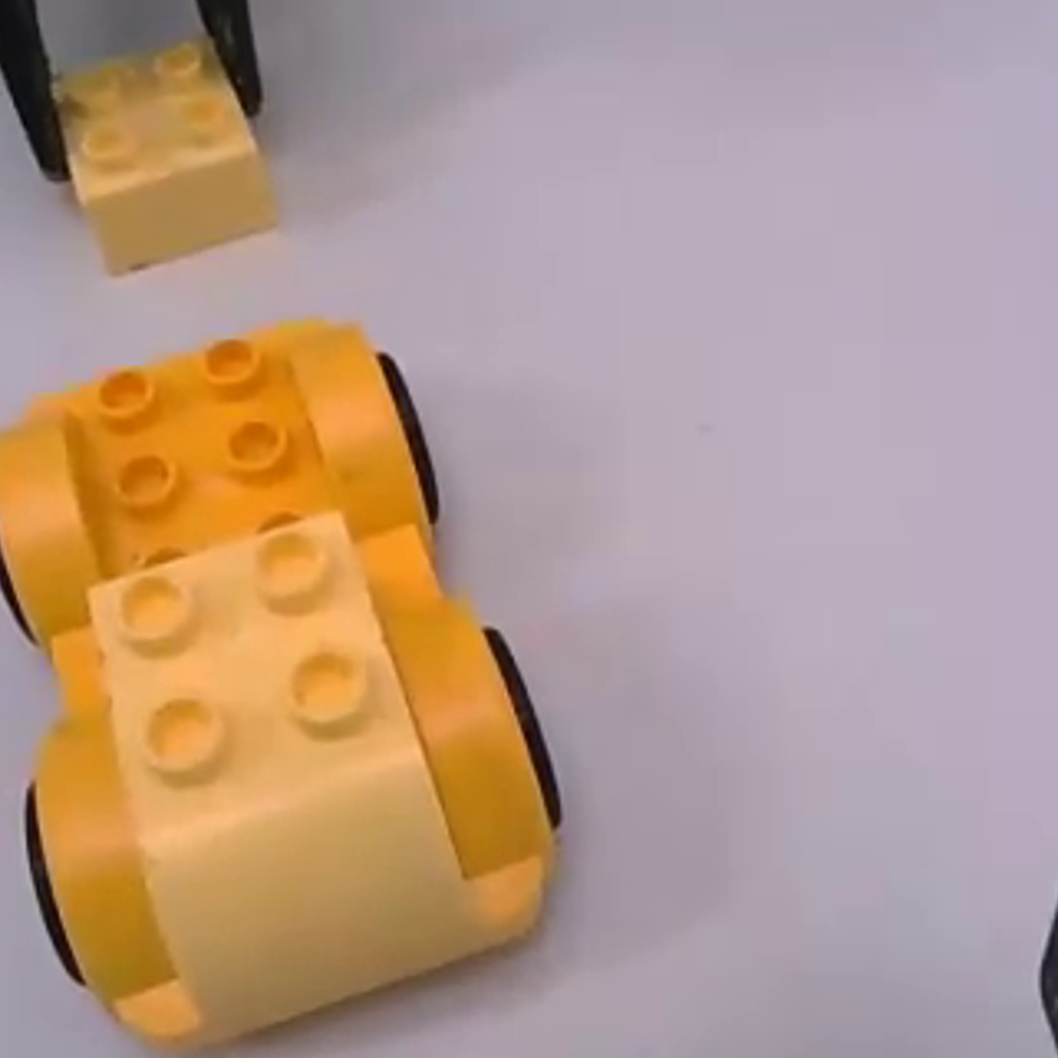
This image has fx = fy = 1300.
Next: overall length of the pale yellow block at (294, 792).
A) 99 millimetres
B) 52 millimetres
C) 27 millimetres
=> B) 52 millimetres
Exceeds 10 millimetres in width: the pale yellow block at (294, 792)?
A) No
B) Yes
=> B) Yes
